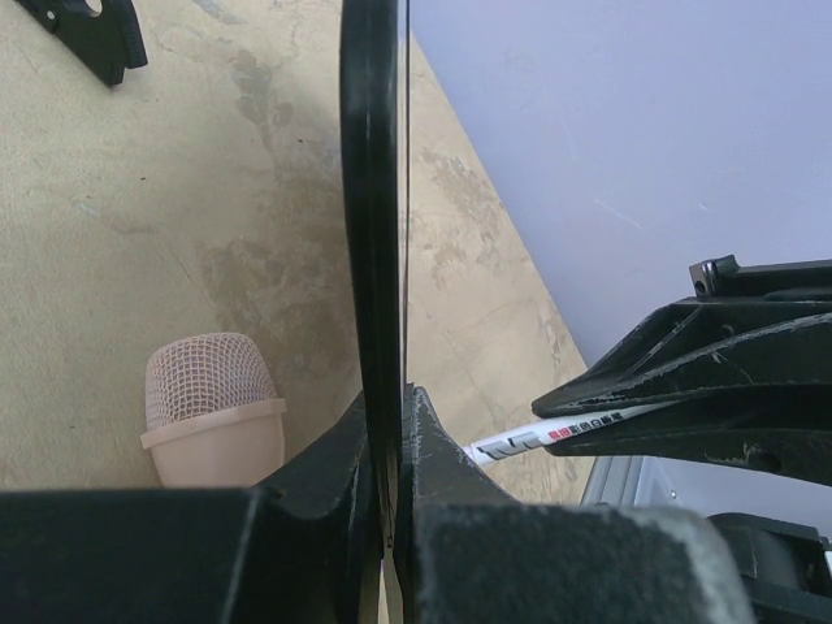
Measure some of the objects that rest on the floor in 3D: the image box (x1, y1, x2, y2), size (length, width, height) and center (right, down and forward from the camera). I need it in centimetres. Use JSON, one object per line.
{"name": "beige mesh basket", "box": [142, 333, 285, 486], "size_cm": [5.3, 3.7, 4.9], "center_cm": [-7.9, 3.9, 18.3]}

